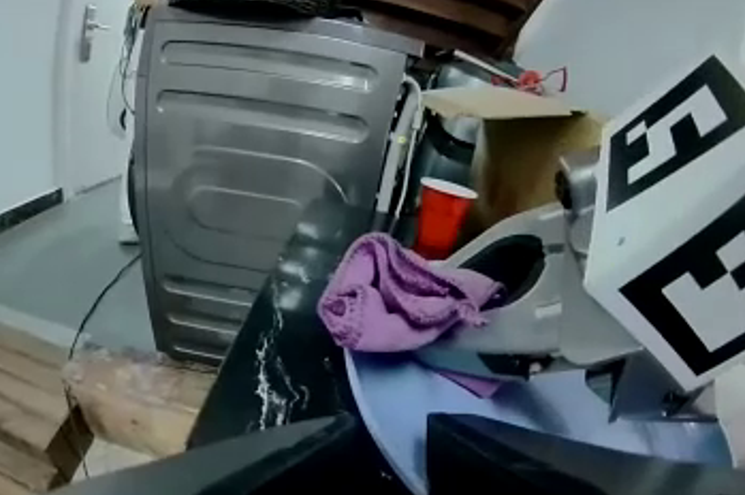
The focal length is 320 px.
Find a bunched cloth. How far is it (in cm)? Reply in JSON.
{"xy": [393, 289], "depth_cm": 13.5}
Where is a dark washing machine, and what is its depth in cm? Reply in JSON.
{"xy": [250, 184], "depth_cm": 58.9}
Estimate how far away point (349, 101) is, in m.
0.548
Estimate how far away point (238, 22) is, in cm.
46.0
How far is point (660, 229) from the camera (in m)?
0.062
